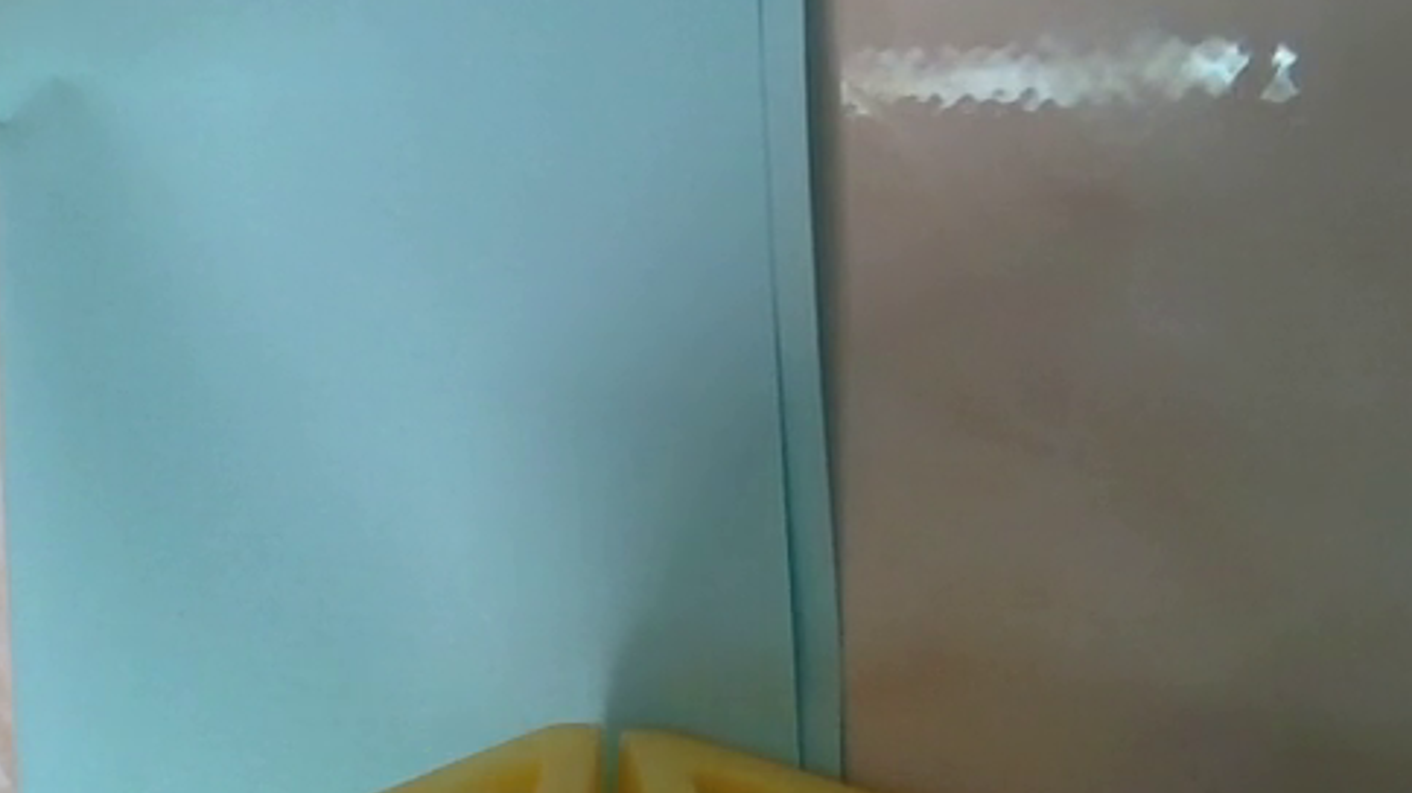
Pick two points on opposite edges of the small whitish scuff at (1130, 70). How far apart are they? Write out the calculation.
Physical span ~ 2.4 cm
Opposite edges: (840, 81), (1292, 64)
Apparent span = sqrt((1292 - 840)**2 + (81 - 64)**2) = 452 px
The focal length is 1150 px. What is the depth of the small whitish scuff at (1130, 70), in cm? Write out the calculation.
Depth = focal length * physical span / apparent span = 1150 * 2.4 / 452 = 6.1 cm
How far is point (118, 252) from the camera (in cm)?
11.8
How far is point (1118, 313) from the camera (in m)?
0.062
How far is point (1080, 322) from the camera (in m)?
0.064
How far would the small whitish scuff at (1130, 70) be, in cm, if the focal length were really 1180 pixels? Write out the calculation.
Depth = focal length * physical span / apparent span = 1180 * 2.4 / 452 = 6.3 cm
